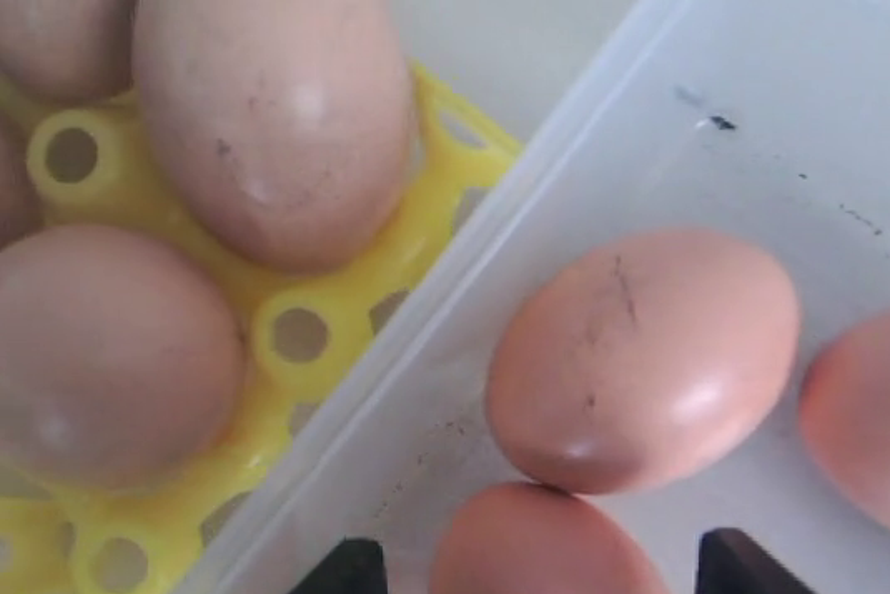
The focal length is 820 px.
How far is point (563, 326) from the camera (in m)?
0.134
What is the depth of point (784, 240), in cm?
17.2
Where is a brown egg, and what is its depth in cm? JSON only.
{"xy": [120, 341], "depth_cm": 12.0}
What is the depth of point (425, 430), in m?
0.175
